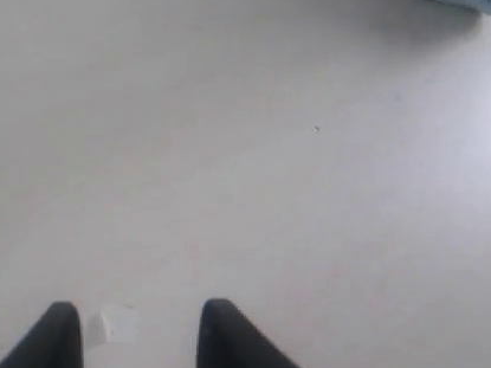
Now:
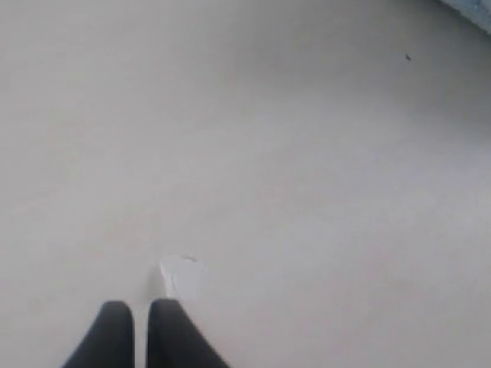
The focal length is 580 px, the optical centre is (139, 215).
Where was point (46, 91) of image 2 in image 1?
[3, 165]
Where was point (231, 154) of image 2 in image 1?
[165, 214]
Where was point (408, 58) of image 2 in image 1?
[319, 129]
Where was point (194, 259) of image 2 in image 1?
[133, 306]
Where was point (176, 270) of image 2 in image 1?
[117, 316]
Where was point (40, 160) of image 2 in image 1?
out of view
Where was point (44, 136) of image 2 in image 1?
[0, 203]
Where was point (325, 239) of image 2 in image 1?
[249, 286]
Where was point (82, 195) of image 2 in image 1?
[33, 253]
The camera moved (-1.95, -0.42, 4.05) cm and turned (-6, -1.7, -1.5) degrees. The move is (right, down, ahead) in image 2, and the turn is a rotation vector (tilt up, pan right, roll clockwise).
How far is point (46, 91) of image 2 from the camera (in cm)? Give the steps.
In image 1: (3, 165)
Lens distortion: small
With the camera's turn undone = (3, 165) rotated by (6, 1.7, 1.5) degrees = (21, 100)
Disparity in x = 21 - 46 = -25 px
Pixels from centre = 21 - 139 = -118 px
Depth = (focal length × move right - pixels from centre × move ahead) / disparity = (580 × (-1.95) - (-118) × 4.05) / (-25) = (-1131 - (-477.9)) / (-25) = -653.1 / (-25) = 26.1 cm
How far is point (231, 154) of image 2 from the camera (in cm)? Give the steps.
In image 1: (165, 214)
Lens distortion: small
With the camera's turn undone = (165, 214) rotated by (6, 1.7, 1.5) degrees = (183, 154)
Disparity in x = 183 - 231 = -48 px
Pixels from centre = 183 - 139 = 44 px
Depth = (focal length × move right - pixels from centre × move ahead) / disparity = (580 × (-1.95) - 44 × 4.05) / (-48) = (-1131 - 178.2) / (-48) = -1309.2 / (-48) = 27.3 cm
